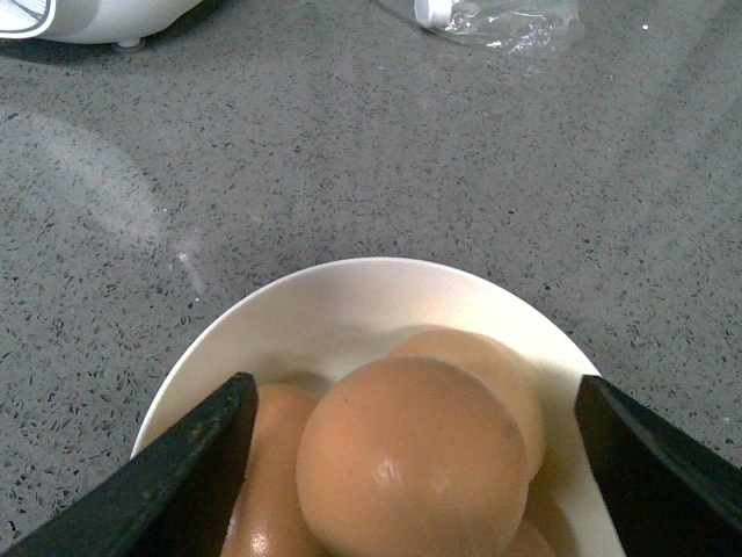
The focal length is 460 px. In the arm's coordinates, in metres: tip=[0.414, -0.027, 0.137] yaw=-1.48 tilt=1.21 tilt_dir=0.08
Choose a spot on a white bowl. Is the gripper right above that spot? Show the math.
White bowl: at (348, 279)
Where the gripper would land: (408, 388)
Error right in the picture ≈ -0.015 m
Error up in the picture ≈ 0.038 m
Picture right, in the arm's axes = (cos(yaw), sin(yaw)) = (cos(-1.48), sin(-1.48)) = (0.091, -0.996)
Picture up, in the arm's axes = (-sin(yaw), cos(yaw)) = (0.996, 0.091)
Move = error right · picture right + error up · picture up = -0.015 · (0.091, -0.996) + 0.038 · (0.996, 0.091) = (0.036, 0.018) m
New position = tip + move = (0.414, -0.027) + (0.036, 0.018) = (0.450, -0.009) m
Distance to move = √(0.036² + 0.018²) = 0.040 m
Lined up (within 0.02 m)? 0.040 ≥ 0.02, so no
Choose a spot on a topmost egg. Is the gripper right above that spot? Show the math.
Topmost egg: at (412, 476)
Where the gripper would land: (408, 388)
Error right in the picture ≈ -0.002 m
Error up in the picture ≈ -0.025 m
Picture right, in the arm's axes = (cos(yaw), sin(yaw)) = (cos(-1.48), sin(-1.48)) = (0.091, -0.996)
Picture up, in the arm's axes = (-sin(yaw), cos(yaw)) = (0.996, 0.091)
Move = error right · picture right + error up · picture up = -0.002 · (0.091, -0.996) + (-0.025) · (0.996, 0.091) = (-0.025, 0.000) m
New position = tip + move = (0.414, -0.027) + (-0.025, 0.000) = (0.389, -0.027) m
Distance to move = √((-0.025)² + 0.000²) = 0.025 m
Lined up (within 0.02 m)? 0.025 ≥ 0.02, so no
